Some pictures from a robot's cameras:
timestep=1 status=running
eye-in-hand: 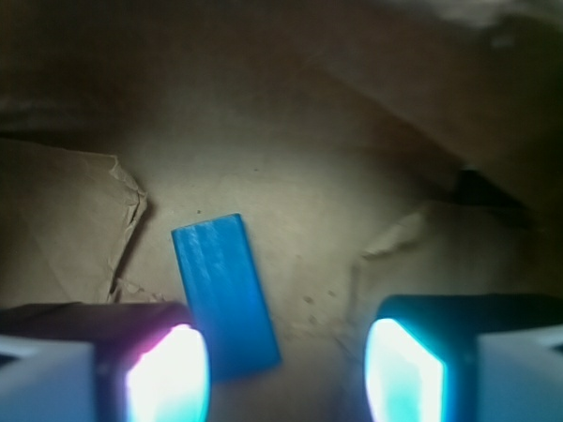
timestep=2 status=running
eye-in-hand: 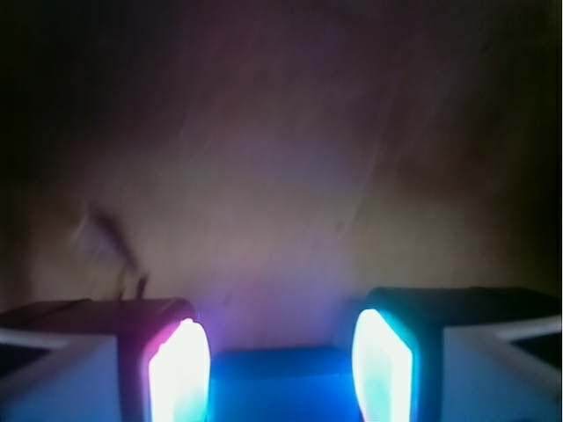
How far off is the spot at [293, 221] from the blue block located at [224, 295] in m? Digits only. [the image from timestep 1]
0.045
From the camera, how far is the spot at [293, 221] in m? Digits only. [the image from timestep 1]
0.140
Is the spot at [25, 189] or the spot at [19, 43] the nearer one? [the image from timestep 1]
spot at [19, 43]
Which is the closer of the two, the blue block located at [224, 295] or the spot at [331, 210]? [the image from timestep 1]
blue block located at [224, 295]
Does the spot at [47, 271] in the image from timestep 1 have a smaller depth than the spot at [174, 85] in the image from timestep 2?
No
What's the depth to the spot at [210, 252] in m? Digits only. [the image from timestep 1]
0.123
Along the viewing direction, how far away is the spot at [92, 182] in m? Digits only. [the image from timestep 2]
0.064
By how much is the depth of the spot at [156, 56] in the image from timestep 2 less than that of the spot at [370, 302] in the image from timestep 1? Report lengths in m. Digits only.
0.066
